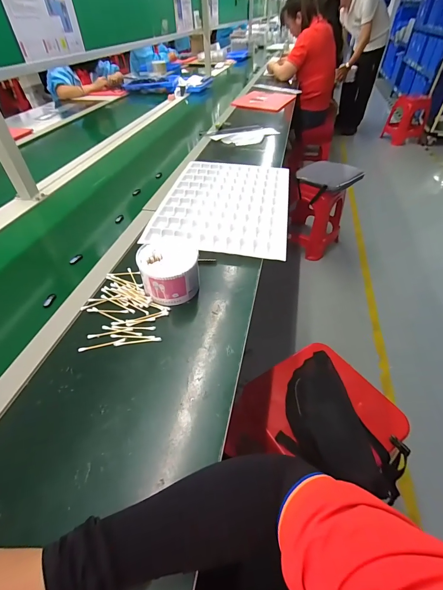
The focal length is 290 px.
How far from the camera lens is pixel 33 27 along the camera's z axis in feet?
2.576

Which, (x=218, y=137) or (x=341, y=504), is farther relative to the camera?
(x=218, y=137)

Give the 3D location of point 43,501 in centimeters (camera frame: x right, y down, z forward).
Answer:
(-19.6, 22.8, 31.6)

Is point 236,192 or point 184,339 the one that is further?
point 236,192

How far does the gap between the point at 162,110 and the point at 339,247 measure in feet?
4.441

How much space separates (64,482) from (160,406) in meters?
0.134

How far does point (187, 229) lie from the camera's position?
0.681m

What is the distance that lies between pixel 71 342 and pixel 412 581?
18.82 inches

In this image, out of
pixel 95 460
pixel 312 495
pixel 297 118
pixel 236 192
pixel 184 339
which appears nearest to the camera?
pixel 312 495

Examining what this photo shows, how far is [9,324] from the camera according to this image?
91.0cm

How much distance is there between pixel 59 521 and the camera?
30.3 cm

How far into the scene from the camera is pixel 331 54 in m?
1.994

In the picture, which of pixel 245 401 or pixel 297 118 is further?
pixel 297 118

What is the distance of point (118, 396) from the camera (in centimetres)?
40.7

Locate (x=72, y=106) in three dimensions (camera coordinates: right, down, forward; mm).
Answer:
(-929, -1178, 1786)

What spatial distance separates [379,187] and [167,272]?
95.71 inches

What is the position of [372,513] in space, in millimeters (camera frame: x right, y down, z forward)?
(125, 180, 237)

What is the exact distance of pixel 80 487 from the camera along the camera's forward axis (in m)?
0.330

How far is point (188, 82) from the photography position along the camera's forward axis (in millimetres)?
2014

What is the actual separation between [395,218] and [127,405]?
2.555 meters

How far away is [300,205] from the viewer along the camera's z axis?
205.3 cm

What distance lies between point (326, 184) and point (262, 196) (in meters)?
0.928

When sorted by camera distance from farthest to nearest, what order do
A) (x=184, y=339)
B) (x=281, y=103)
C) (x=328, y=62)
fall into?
(x=328, y=62), (x=281, y=103), (x=184, y=339)
